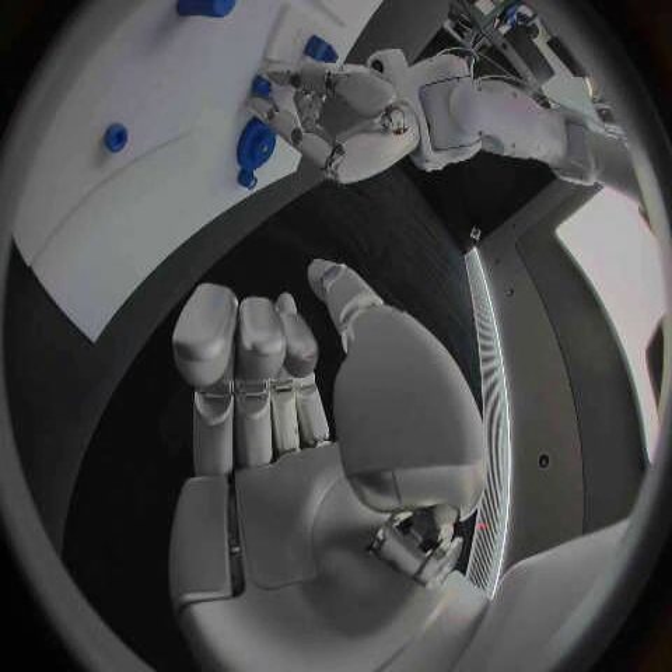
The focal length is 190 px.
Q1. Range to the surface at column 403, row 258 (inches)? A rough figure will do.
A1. Seen from the camera, the surface at column 403, row 258 lies at a depth of 51 inches.

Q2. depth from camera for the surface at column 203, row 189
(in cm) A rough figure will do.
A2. The surface at column 203, row 189 lies at roughly 16 centimeters from the camera.

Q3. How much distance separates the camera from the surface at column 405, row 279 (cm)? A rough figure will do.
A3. The surface at column 405, row 279 lies at roughly 121 centimeters from the camera.

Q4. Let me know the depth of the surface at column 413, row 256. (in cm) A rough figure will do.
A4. From where the picture was taken, the surface at column 413, row 256 is about 139 centimeters away.

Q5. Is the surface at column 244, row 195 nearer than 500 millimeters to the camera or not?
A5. Yes.

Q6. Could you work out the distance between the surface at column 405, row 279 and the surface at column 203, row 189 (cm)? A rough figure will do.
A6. In the real scene, the surface at column 405, row 279 and the surface at column 203, row 189 are separated by 125 centimeters, point to point.

